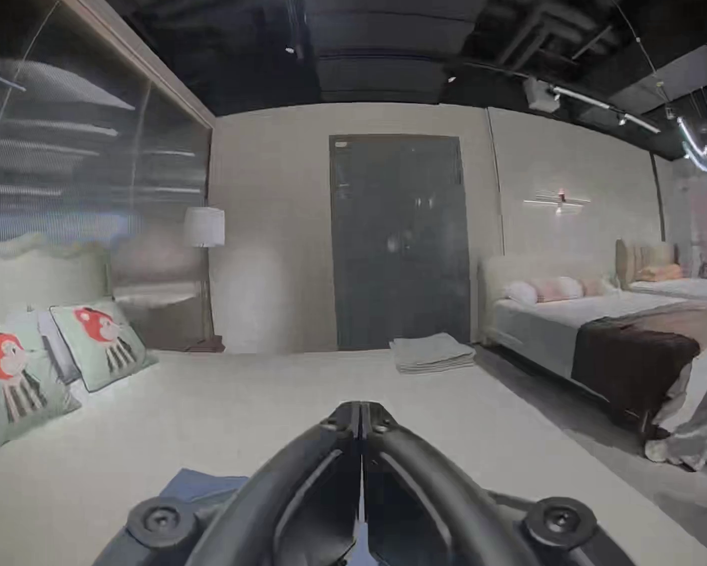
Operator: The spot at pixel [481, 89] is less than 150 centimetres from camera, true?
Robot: no
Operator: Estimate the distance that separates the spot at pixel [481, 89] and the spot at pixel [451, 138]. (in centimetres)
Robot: 93.9 centimetres
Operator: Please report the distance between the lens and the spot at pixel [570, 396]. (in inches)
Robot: 56.1 inches
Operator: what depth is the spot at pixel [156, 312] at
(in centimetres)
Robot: 189.4 centimetres
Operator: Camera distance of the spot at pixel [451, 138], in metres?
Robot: 2.805 metres
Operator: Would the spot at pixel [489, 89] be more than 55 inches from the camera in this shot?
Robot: yes
